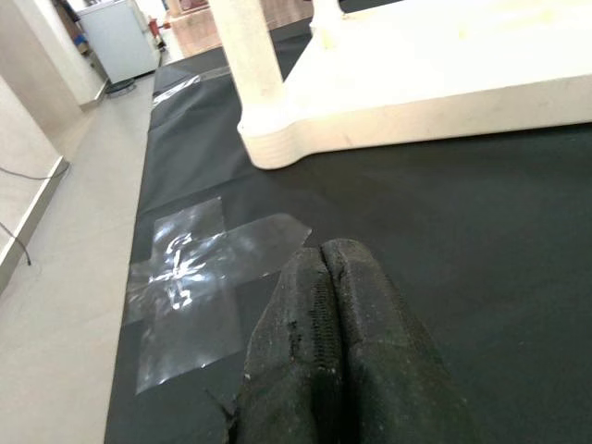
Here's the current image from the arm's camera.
Q1. Now find how far the point at (535,309) is from the point at (155,290). (Unit: mm) Number only.
A1. 233

Q2. Could you check if the point at (535,309) is closer to the camera than 100 millimeters?
A2. No

Q3. Find the distance between the point at (429,220) and the point at (266,139). (Unit: mm) Number only.
A3. 152

Q4. distance from camera to the point at (536,391)? (Unit: mm) Number only.
A4. 164

Q5. What's the depth to the point at (429,220)? (Unit: mm) Number only.
A5. 254

Q6. distance from camera to the point at (415,270)? (Unit: mm) Number only.
A6. 227

Q7. Compare the depth of the point at (266,139) and the point at (155,290); which is closer to the camera?
A7. point at (155,290)

